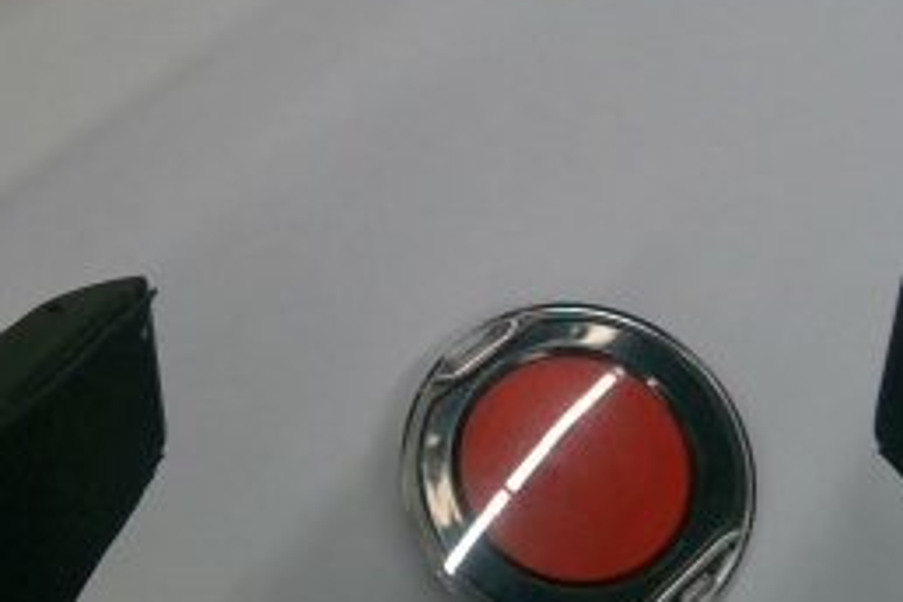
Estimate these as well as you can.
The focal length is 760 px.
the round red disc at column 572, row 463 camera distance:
13.2 centimetres
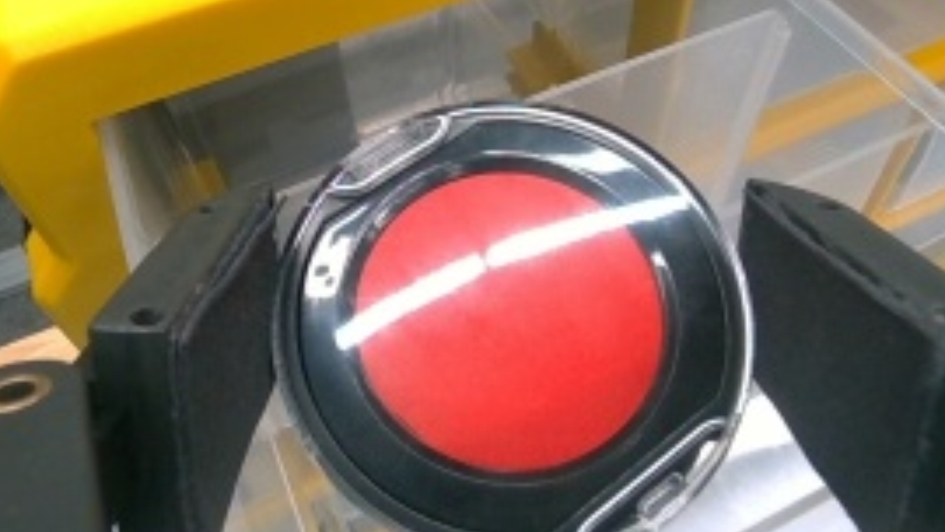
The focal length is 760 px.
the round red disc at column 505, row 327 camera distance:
8.0 centimetres
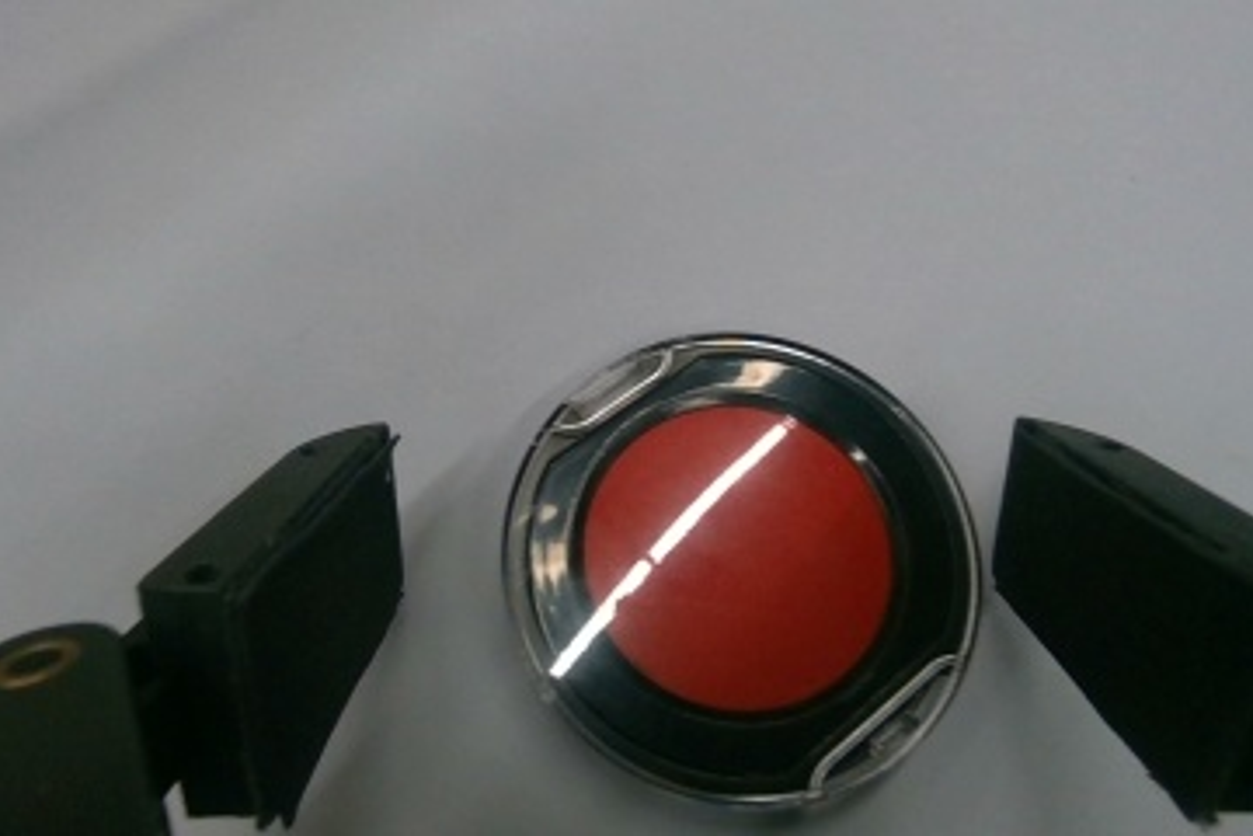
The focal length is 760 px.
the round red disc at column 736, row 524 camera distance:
9.9 centimetres
